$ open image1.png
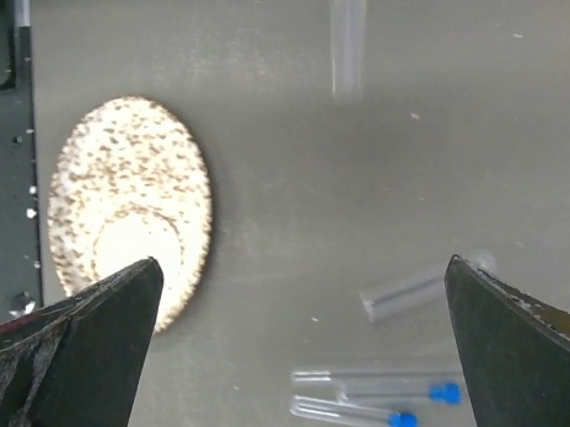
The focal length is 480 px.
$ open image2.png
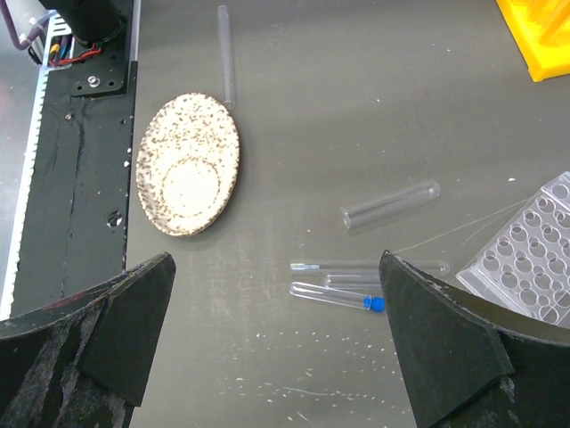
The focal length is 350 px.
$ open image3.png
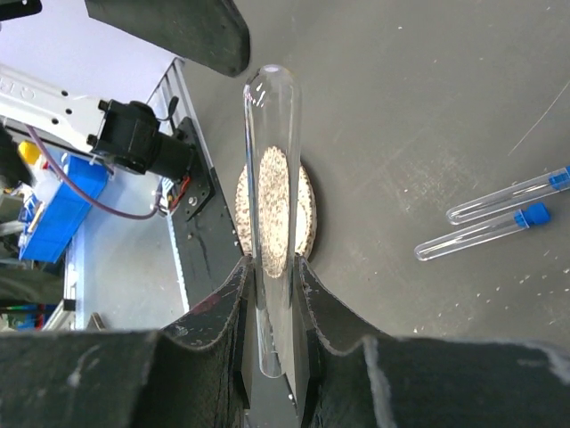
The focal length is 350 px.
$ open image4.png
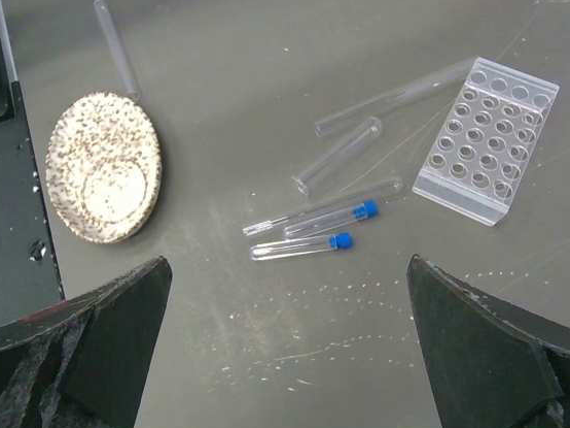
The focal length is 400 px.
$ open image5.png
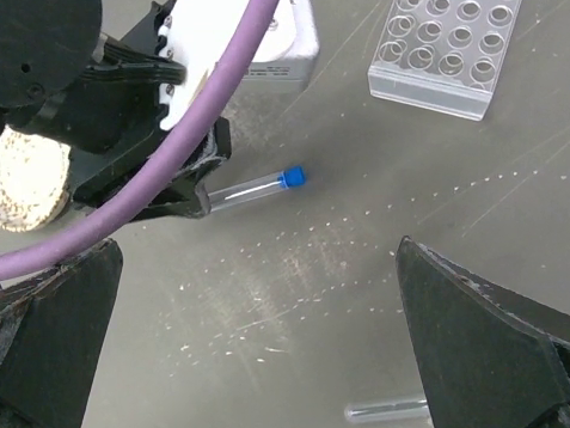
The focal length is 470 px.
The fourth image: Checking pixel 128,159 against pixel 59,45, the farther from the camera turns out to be pixel 59,45.
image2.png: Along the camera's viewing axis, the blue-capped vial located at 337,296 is 33.0 centimetres out.
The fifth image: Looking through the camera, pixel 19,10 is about 11.0 centimetres away.
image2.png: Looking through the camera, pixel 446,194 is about 35.0 centimetres away.
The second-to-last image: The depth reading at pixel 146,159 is 39.6 centimetres.
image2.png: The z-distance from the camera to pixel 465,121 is 37.3 centimetres.
